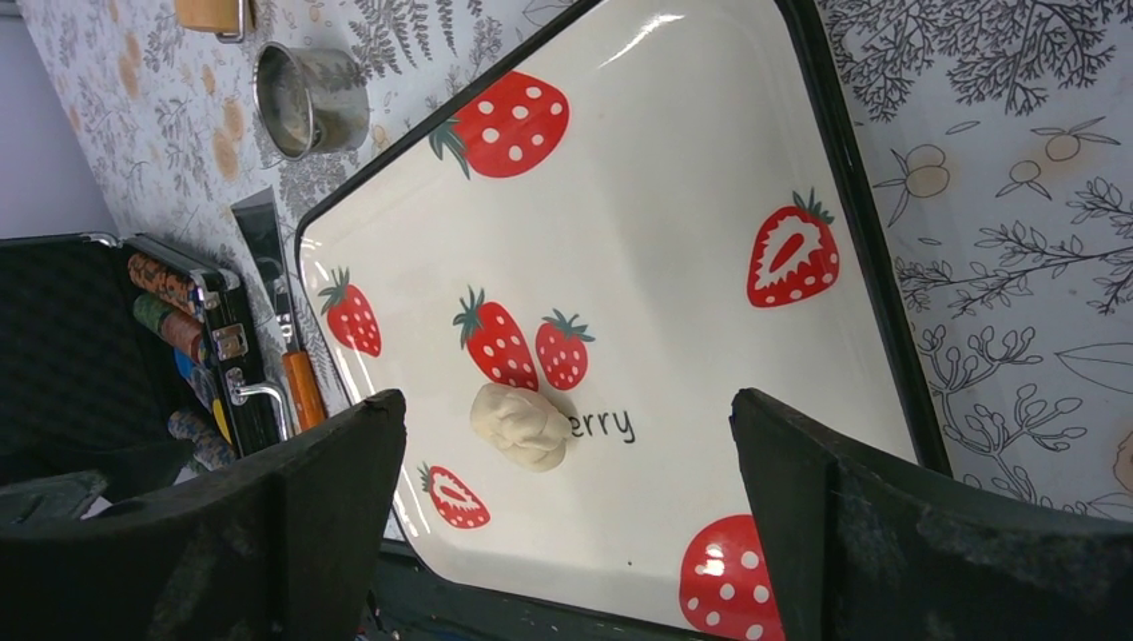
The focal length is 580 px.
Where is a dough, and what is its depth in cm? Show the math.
Pixel: (523, 426)
Edge pixels: (478, 391), (564, 456)
Span in the image = sqrt((564 - 478)**2 + (456 - 391)**2) = 108 px
Real span ~ 5.5 cm
Depth = focal length * real span / span in the image = 580 * 5.5 / 108 = 29.5 cm
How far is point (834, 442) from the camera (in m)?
0.101
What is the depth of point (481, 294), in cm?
30.2
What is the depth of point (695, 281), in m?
0.220
